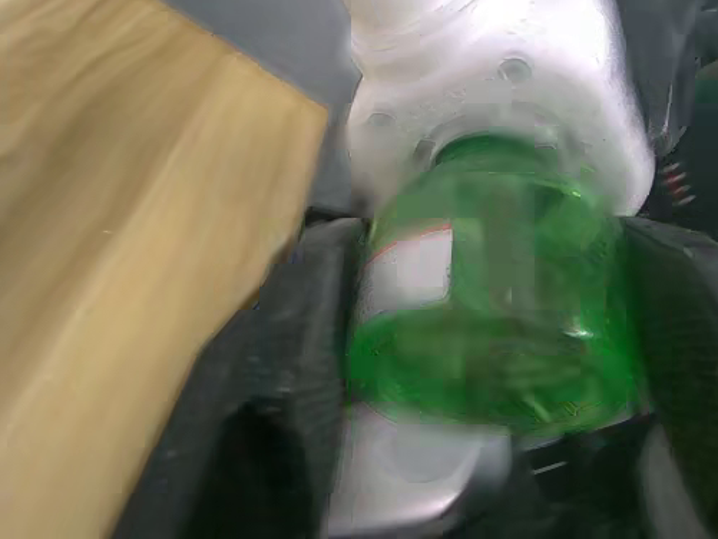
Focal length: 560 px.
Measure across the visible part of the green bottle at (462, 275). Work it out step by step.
True span ≈ 3.7 cm
Edges: (369, 259), (624, 305)
Apparent span = √((624 - 369)² + (305 - 259)²) = 259 px
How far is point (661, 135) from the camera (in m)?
0.104
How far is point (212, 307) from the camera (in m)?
0.337
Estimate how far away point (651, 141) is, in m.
0.104
